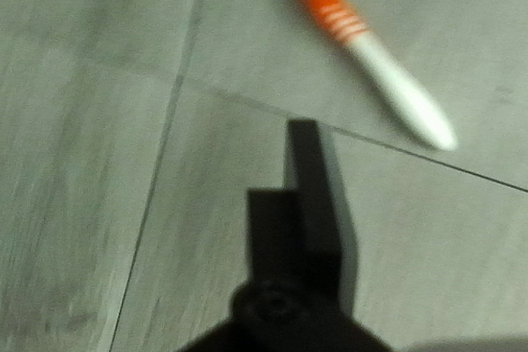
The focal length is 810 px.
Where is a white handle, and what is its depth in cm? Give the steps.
Location: (413, 104)
Opposite edges: (353, 37), (453, 149)
Size in pixels = √((453 - 353)² + (149 - 37)²) = 150 px
Actual size ≈ 6.5 cm
Depth = focal length × actual size / size in pixels = 810 × 6.5 / 150 = 35.1 cm
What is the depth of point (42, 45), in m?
0.397
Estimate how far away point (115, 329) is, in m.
0.414
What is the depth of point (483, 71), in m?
0.343
